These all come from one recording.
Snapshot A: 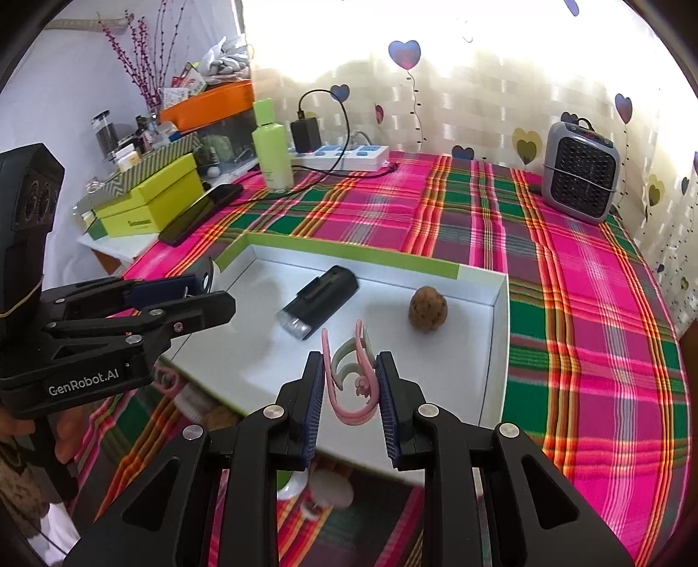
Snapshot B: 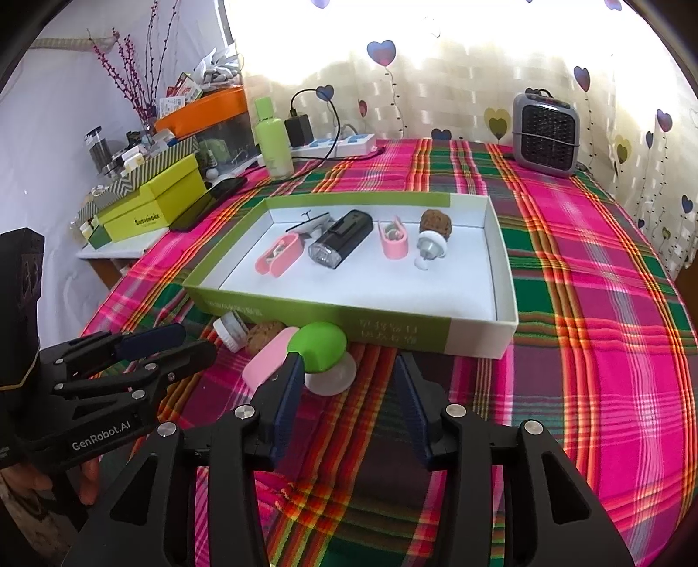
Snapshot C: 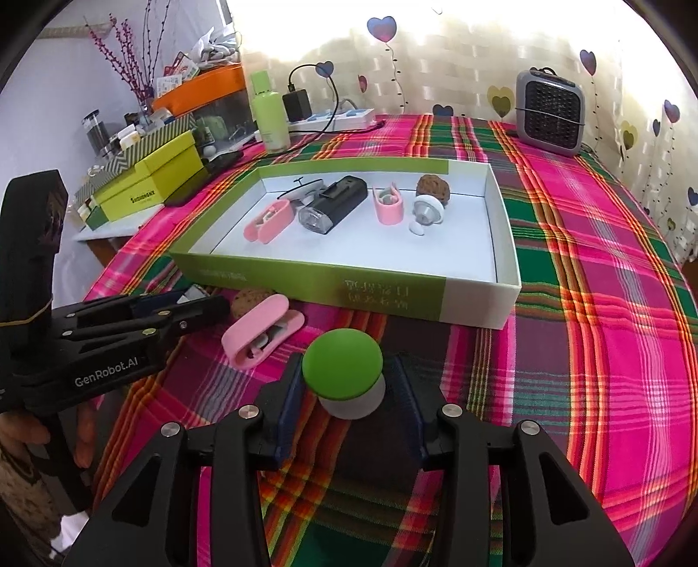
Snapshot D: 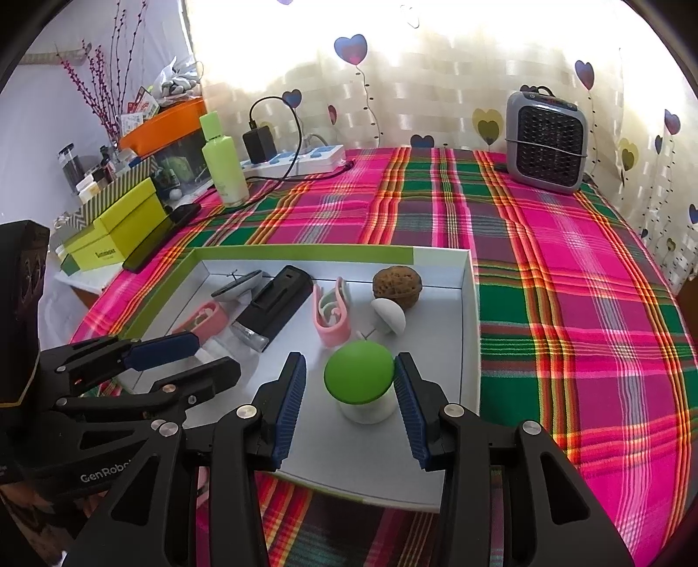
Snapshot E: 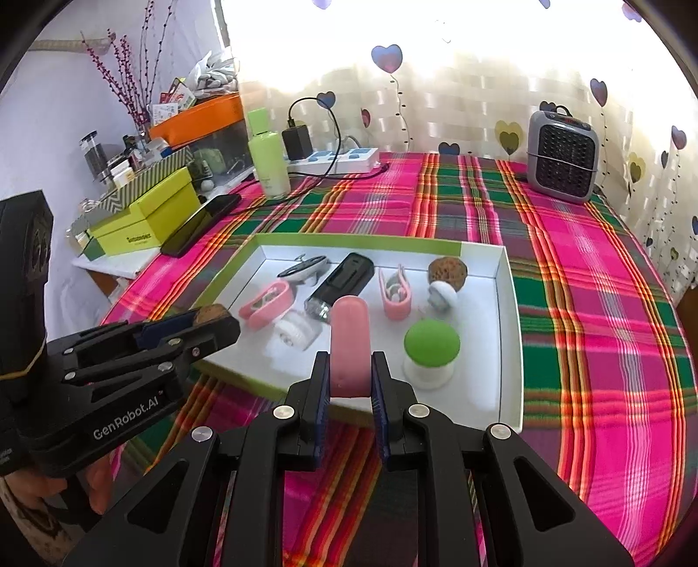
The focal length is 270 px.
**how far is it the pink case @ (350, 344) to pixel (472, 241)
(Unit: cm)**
20.3 centimeters

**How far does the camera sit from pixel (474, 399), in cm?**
14.4 centimeters

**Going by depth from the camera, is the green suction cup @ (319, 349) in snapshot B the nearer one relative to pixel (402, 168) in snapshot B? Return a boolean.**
True

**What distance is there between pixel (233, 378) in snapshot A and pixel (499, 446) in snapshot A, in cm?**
17.6 centimeters

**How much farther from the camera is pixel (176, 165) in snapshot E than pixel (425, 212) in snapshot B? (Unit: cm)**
20.4 centimeters

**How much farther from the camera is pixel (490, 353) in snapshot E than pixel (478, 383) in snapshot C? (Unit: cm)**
4.8 centimeters

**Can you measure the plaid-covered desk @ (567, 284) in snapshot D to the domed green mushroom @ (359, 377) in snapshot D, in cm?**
18.5 centimeters

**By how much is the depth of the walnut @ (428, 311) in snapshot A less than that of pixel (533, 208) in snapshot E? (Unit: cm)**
11.2 centimeters

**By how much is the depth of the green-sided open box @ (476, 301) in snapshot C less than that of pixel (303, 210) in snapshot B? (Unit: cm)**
16.0 centimeters

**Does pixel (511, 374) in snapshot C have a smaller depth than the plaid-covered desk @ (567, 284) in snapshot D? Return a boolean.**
True

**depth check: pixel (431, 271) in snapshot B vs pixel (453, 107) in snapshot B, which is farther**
Pixel (453, 107) in snapshot B

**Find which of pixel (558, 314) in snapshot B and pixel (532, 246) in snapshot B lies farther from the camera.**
Pixel (532, 246) in snapshot B

